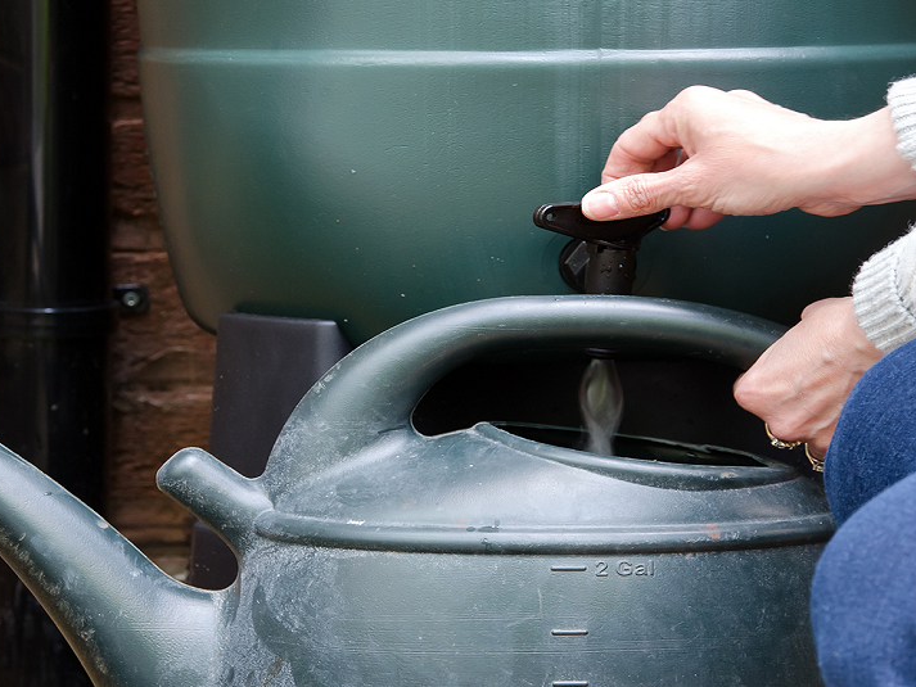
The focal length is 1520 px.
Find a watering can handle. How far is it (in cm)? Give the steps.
Location: (482, 331)
Endpoints: (294, 412), (783, 328)
Size in the image = √((783 − 294)² + (412 − 328)²) = 496 px
Actual size ≈ 25.8 cm
Distance = focal length × actual size / size in the image = 1520 × 25.8 / 496 = 79.1 cm
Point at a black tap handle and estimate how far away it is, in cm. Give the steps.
Location: (596, 229)
Endpoints: (535, 218), (663, 222)
Size in the image = √((663 − 535)² + (222 − 218)²) = 128 px
Actual size ≈ 7.0 cm
Distance = focal length × actual size / size in the image = 1520 × 7.0 / 128 = 83.1 cm
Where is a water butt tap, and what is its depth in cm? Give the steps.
Location: (598, 247)
Endpoints: (535, 225), (634, 260)
Size in the image = √((634 − 535)² + (260 − 225)²) = 105 px
Actual size ≈ 5.8 cm
Distance = focal length × actual size / size in the image = 1520 × 5.8 / 105 = 84.0 cm
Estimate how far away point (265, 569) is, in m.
0.76
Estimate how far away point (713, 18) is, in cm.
84.6
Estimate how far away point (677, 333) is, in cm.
78.7
